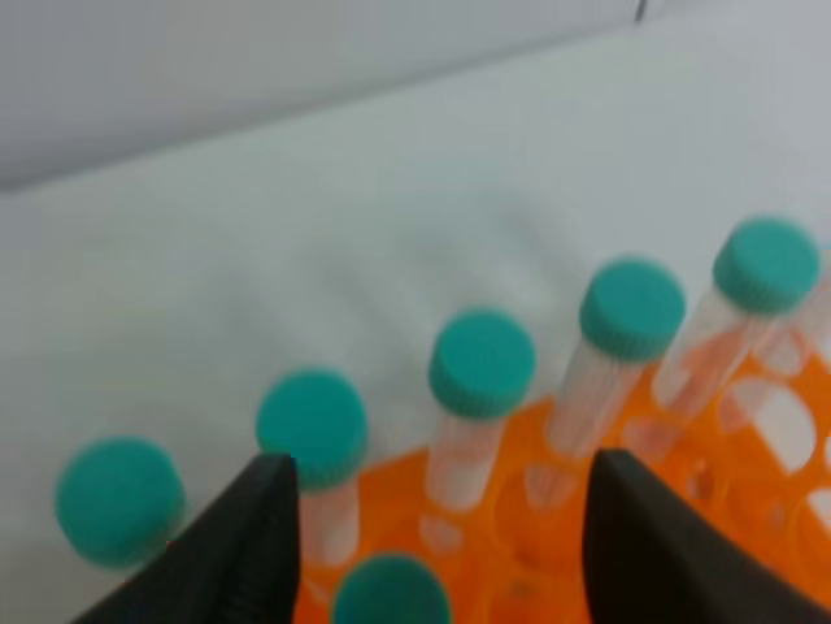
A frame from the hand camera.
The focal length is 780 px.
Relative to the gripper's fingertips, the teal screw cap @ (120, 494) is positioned 1.8 inches to the left, 0.4 inches up and 0.4 inches back.
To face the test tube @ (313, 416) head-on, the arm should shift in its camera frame up.
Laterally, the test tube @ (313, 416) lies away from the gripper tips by 0.8 inches to the left.
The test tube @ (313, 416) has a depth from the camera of 4.7 inches.
